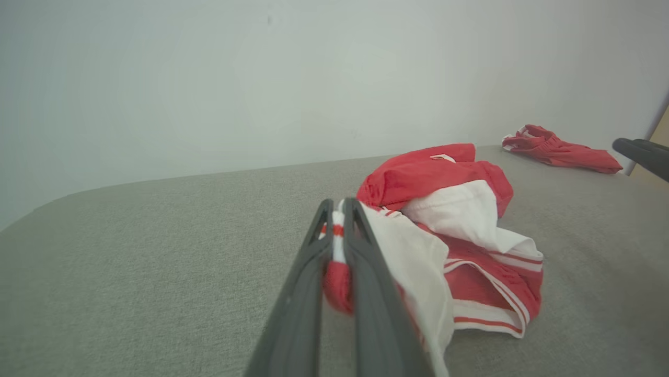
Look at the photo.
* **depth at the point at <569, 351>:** 0.186 m.
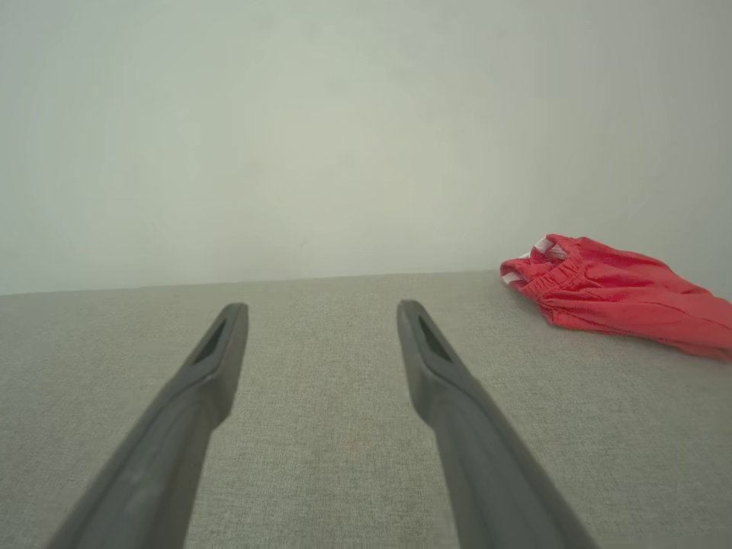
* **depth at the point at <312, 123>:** 0.563 m.
